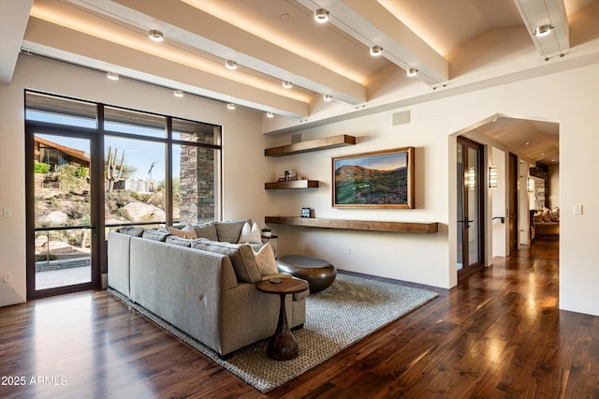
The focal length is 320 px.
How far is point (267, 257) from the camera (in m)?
3.04
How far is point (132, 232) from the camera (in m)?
4.37
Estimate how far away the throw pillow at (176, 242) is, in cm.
343.5
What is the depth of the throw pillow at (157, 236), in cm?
384.0
